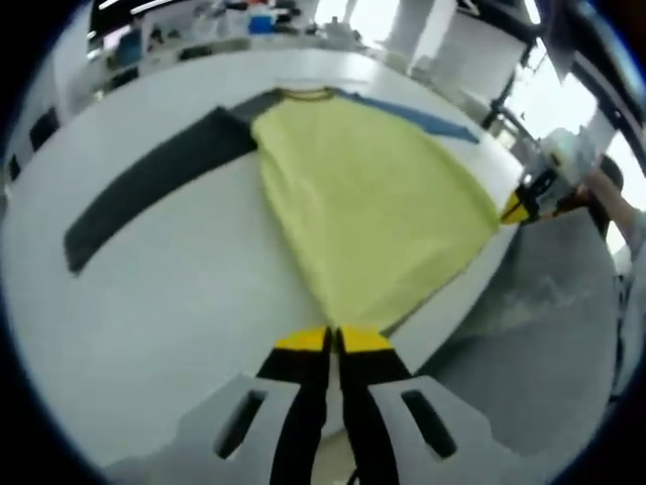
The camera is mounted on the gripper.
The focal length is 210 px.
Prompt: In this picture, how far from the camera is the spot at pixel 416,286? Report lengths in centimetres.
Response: 17.5cm

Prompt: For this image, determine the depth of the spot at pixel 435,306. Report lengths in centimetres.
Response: 17.9cm

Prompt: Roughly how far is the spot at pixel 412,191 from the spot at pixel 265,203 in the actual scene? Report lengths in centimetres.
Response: 17.0cm

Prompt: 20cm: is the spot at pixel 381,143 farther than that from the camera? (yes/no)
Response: yes

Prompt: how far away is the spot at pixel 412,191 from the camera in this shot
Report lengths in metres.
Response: 0.245m

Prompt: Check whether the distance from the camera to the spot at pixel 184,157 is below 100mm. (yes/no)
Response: no

